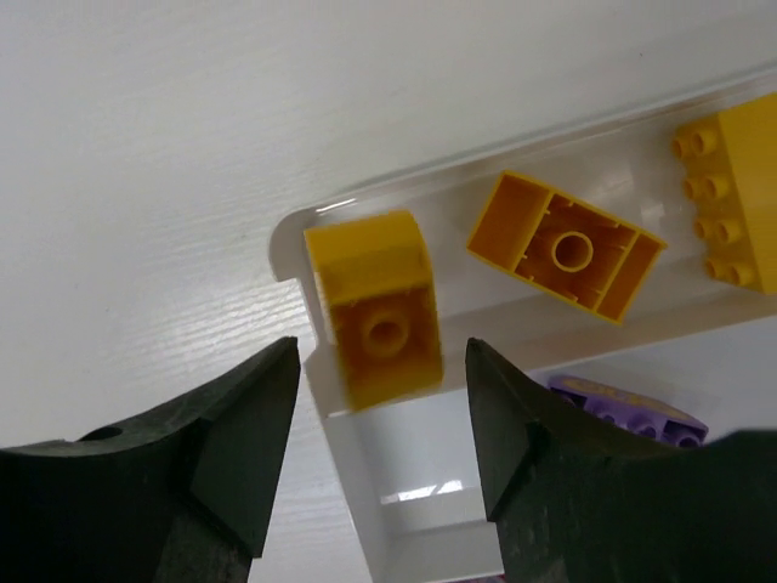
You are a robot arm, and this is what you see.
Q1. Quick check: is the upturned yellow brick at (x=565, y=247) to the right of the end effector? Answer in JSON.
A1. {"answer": true}

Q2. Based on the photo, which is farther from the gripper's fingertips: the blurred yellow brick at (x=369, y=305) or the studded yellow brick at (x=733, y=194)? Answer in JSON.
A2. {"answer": "studded yellow brick"}

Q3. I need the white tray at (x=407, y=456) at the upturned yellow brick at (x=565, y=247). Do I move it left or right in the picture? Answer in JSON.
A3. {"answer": "right"}

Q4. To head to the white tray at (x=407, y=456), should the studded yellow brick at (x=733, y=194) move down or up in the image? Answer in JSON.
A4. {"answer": "down"}

